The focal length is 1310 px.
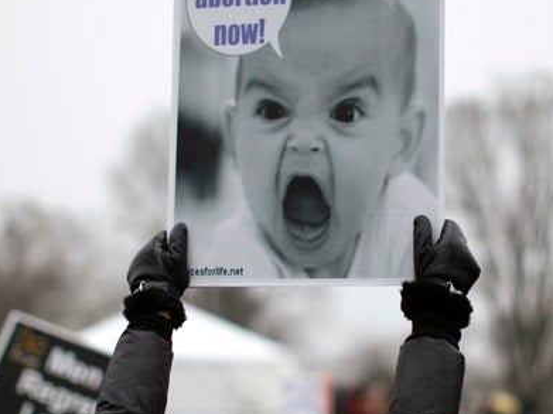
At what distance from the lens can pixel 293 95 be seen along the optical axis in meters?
3.44

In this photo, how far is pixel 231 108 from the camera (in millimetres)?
3502

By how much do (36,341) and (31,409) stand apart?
434 millimetres

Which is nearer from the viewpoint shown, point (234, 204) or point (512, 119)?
point (234, 204)

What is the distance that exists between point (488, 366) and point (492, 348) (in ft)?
51.5

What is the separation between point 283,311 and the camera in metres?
48.7

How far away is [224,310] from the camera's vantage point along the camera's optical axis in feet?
147

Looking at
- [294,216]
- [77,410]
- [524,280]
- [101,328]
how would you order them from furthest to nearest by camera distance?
[524,280] → [101,328] → [77,410] → [294,216]

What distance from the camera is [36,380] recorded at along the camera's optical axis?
737 cm

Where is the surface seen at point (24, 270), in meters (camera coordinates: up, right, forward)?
(-2.26, -8.91, 46.85)

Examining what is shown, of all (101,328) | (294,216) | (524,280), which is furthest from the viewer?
(524,280)

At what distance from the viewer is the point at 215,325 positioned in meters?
16.8

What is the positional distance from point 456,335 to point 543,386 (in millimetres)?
42316

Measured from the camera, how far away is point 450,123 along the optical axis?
40.5 meters

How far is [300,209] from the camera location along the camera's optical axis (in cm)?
344

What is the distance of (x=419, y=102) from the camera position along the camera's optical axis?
3.33m

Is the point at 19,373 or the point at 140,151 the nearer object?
the point at 19,373

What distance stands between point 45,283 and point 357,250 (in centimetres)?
4466

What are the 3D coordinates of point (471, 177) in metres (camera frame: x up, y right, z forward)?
(0.97, 6.32, 42.40)

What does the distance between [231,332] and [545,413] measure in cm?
3140

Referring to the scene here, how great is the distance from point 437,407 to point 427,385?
5cm

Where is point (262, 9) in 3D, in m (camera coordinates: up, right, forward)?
(0.52, -0.04, 3.49)

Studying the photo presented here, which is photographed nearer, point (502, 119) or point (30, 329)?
point (30, 329)
